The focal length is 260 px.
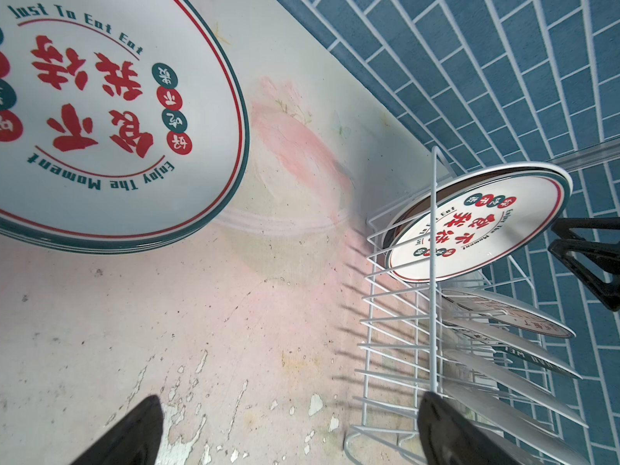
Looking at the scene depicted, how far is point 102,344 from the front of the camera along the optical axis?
0.513 ft

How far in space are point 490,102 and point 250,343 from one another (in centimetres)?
62.2

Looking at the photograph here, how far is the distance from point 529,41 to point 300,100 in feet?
1.257

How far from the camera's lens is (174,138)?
7.88 inches

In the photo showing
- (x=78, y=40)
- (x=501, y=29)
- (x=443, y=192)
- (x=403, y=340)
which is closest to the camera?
(x=78, y=40)

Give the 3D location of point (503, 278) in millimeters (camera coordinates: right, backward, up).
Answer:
(529, -757, -122)

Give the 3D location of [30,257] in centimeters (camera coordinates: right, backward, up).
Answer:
(-17.0, -14.3, -1.3)

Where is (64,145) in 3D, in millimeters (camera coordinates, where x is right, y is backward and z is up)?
(-149, -151, 50)

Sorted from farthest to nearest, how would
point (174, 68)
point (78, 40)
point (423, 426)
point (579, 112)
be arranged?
point (579, 112) → point (174, 68) → point (78, 40) → point (423, 426)

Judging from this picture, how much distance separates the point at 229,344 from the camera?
0.215 meters

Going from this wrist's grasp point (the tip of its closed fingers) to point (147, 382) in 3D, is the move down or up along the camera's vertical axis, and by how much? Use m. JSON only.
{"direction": "down", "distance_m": 0.041}

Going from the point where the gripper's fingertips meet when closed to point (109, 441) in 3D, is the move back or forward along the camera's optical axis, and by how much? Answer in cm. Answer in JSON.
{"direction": "back", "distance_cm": 2.7}

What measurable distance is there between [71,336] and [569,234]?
0.468 meters

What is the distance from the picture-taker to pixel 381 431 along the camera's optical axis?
32.4 cm

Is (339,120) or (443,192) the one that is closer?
(443,192)

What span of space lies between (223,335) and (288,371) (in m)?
0.079

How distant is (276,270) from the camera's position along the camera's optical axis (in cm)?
26.7

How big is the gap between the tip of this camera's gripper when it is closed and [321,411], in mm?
216

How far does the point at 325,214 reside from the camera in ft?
1.116

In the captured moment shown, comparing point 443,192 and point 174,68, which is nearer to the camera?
point 174,68

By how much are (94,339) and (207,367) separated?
82 mm

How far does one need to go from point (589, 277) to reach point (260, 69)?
0.400m

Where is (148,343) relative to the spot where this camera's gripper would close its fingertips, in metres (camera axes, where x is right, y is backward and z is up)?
(-0.109, -0.085, -0.017)

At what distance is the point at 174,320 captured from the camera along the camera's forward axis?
0.621ft

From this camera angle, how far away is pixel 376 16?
1.365ft

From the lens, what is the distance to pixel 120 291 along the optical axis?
6.70 inches
